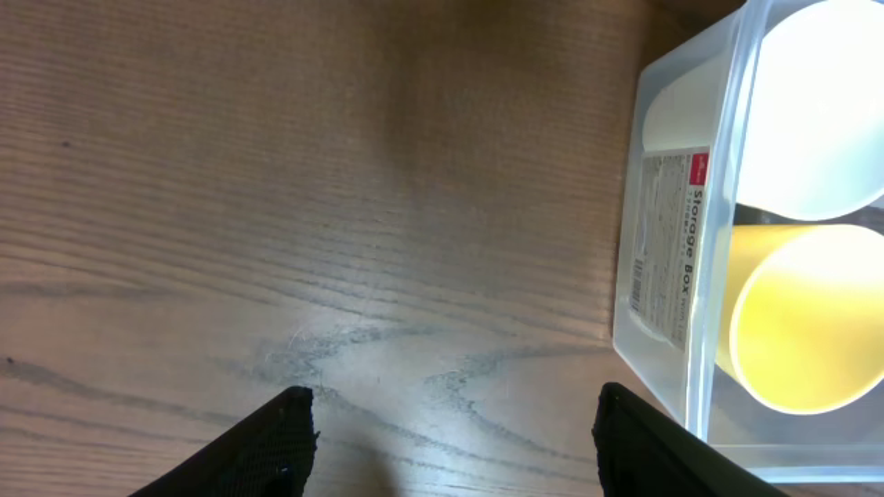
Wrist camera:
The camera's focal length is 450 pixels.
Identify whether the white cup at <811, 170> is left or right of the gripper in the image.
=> Pretty sure it's right.
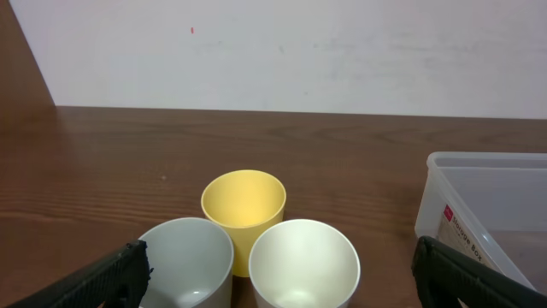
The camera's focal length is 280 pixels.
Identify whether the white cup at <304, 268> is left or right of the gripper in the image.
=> Pretty sure it's right.
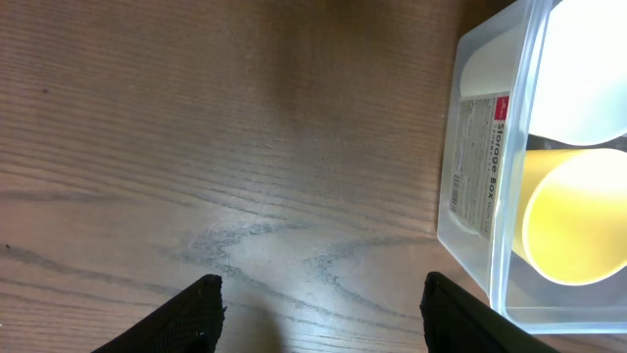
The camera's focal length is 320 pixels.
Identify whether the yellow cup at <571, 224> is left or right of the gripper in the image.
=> Pretty sure it's right.
